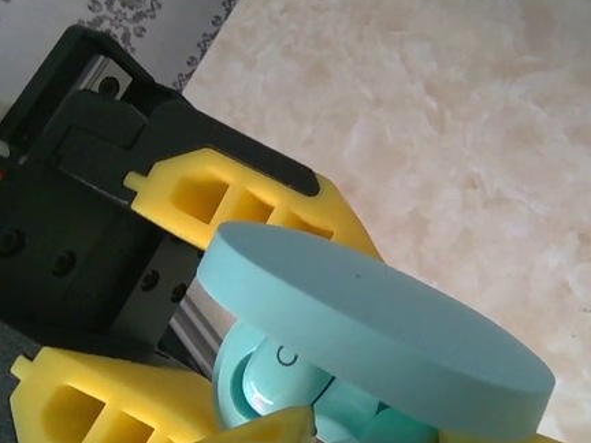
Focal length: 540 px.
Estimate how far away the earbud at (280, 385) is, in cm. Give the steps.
True size ≈ 1.4 cm
Endpoints: (248, 365), (309, 404)
Size in pixels = sqrt((309 - 248)^2 + (404 - 365)^2) = 72 px
Depth = focal length * true size / size in pixels = 540 * 1.4 / 72 = 10.5 cm
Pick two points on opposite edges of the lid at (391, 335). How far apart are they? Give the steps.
True size ≈ 5.7 cm
Endpoints: (213, 240), (541, 416)
Size in pixels = sqrt((541 - 213)^2 + (416 - 240)^2) = 372 px
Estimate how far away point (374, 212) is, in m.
0.467
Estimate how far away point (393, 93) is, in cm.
48.0
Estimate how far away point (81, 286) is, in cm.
14.2
